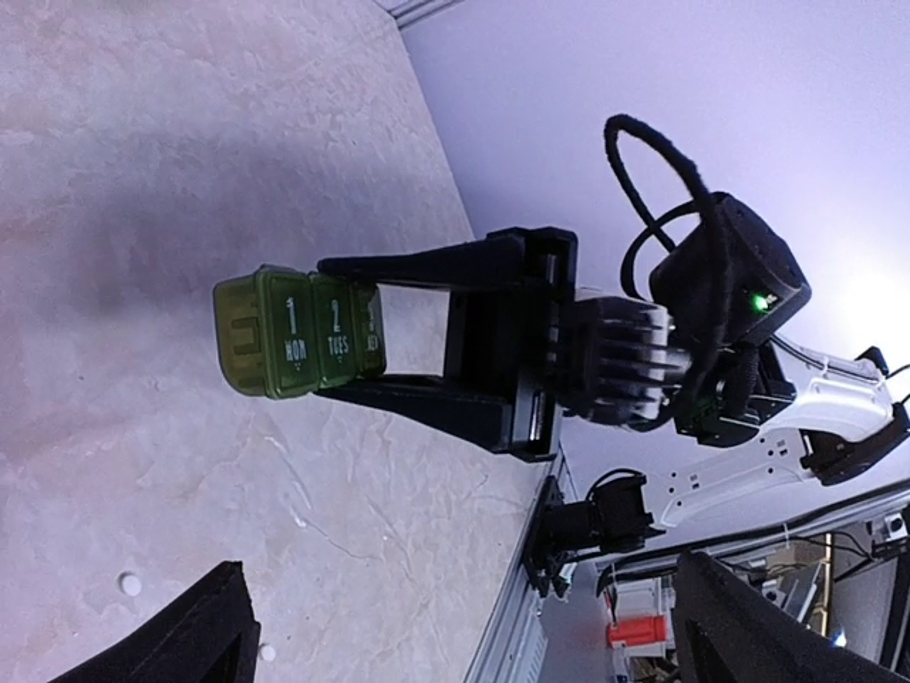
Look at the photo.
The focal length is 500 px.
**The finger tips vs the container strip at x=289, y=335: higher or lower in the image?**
lower

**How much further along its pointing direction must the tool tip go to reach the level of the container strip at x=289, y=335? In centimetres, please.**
7.5 centimetres

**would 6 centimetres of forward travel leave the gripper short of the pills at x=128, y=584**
no

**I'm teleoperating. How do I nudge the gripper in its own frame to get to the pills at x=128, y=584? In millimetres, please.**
left 126 millimetres; down 60 millimetres; forward 30 millimetres

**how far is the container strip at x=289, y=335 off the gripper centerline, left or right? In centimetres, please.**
left 5.3 centimetres

